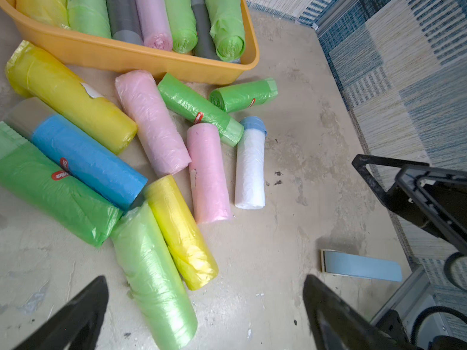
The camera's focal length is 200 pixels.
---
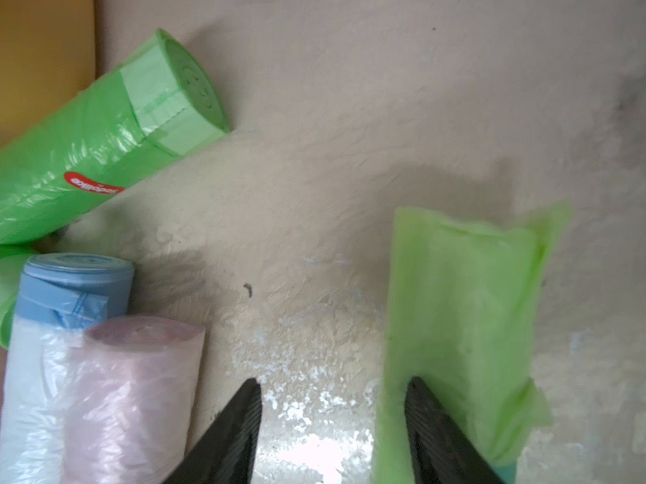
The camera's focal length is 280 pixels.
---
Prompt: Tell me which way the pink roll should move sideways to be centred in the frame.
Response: right

